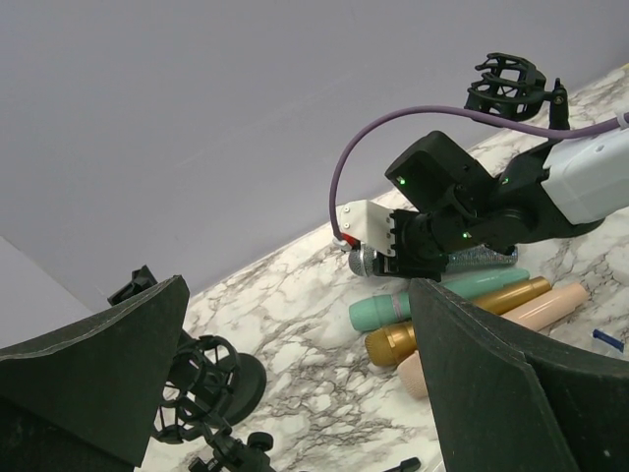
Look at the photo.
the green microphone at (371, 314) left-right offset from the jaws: 0.080 m right
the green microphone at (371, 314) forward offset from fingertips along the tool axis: 0.174 m
